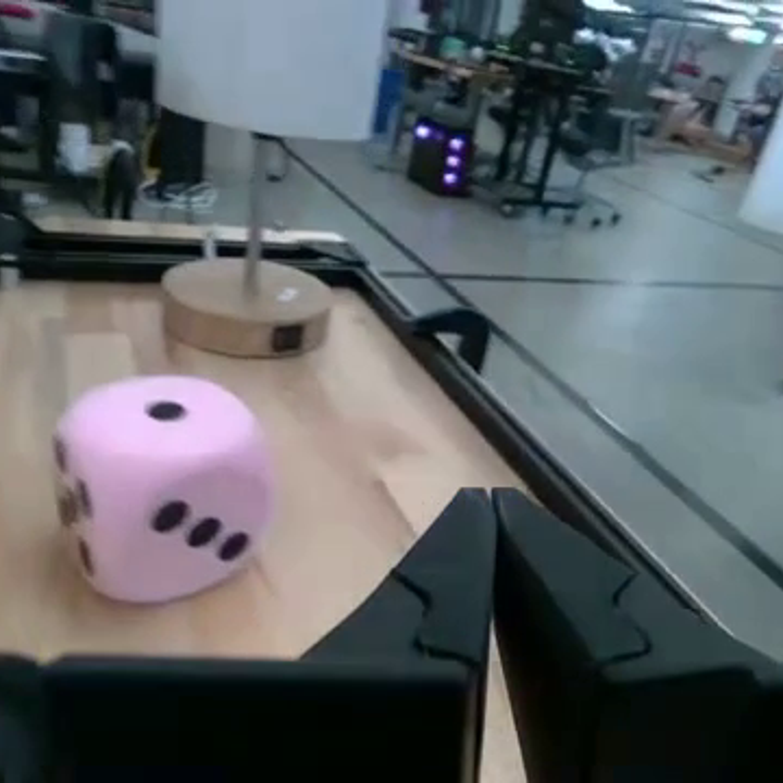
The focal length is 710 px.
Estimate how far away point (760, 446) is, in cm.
248.3
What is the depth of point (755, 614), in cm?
169.3
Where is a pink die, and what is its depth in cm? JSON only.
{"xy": [164, 466], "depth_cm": 28.7}
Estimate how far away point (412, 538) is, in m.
0.40
